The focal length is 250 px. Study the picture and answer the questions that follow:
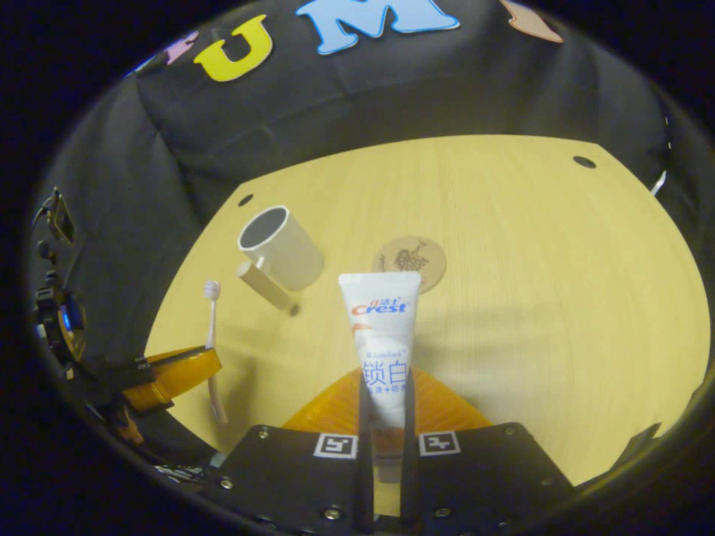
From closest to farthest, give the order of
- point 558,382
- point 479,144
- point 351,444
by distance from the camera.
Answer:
1. point 351,444
2. point 558,382
3. point 479,144

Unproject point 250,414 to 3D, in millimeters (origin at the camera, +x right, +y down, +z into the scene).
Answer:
(-140, 201, 223)

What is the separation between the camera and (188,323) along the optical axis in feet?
1.222

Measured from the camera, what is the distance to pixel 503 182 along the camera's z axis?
32.9cm

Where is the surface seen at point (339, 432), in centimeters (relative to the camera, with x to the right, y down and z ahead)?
(-0.9, 7.3, 7.3)

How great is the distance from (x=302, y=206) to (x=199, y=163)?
0.731 metres

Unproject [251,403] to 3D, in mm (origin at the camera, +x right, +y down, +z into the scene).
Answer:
(-139, 188, 232)

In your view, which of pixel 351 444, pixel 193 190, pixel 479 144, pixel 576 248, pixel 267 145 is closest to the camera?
pixel 351 444

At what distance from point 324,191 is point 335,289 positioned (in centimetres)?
27.7

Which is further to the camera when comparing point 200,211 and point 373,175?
point 200,211

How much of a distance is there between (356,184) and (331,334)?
33.3cm

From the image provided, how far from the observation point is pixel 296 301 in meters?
0.309

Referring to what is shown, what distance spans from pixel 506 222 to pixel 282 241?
28.7 centimetres

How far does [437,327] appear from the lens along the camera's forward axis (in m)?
0.225

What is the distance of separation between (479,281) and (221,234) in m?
0.579

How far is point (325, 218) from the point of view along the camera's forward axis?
0.407 meters

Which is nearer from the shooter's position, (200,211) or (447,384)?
(447,384)

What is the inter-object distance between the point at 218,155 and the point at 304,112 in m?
0.425

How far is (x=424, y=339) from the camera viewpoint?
0.730 feet

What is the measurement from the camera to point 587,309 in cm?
16.4

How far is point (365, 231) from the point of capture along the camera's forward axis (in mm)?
351

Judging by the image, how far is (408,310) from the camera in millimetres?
119
